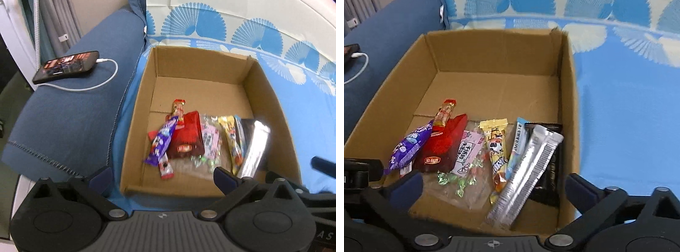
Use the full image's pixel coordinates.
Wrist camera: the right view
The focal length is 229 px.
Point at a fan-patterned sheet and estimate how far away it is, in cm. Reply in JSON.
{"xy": [648, 113], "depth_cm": 37.3}
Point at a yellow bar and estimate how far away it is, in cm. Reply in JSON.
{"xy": [496, 150], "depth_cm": 30.2}
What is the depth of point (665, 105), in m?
0.38
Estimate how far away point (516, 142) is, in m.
0.32
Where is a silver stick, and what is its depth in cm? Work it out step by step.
Location: (527, 175)
Opposite edges: (494, 226), (550, 131)
Span in pixels = √((550 - 494)² + (226 - 131)²) = 110 px
Actual span ≈ 13.8 cm
Distance from the camera = focal length · actual span / span in pixels = 229 · 13.8 / 110 = 28.7 cm
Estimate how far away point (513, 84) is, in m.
0.44
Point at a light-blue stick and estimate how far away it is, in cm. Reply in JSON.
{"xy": [517, 147], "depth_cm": 31.6}
